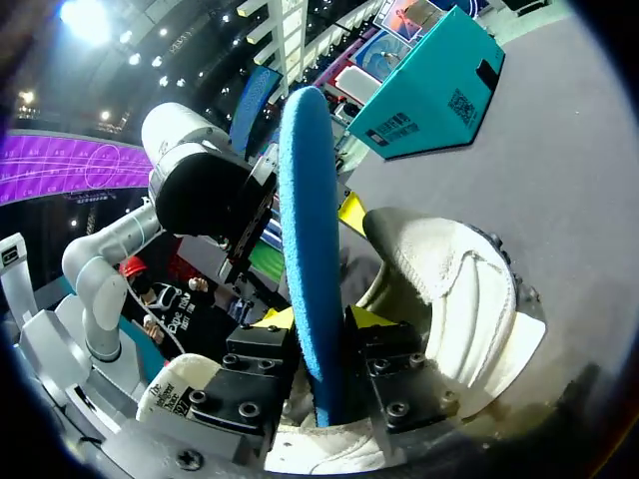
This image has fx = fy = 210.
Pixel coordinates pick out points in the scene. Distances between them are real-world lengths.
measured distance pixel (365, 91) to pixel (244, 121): 4337 millimetres
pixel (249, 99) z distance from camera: 5795 millimetres
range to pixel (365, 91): 6121 millimetres
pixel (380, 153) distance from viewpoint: 539 millimetres
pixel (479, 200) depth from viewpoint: 177 millimetres
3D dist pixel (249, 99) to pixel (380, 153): 7204 millimetres
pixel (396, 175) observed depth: 431 millimetres
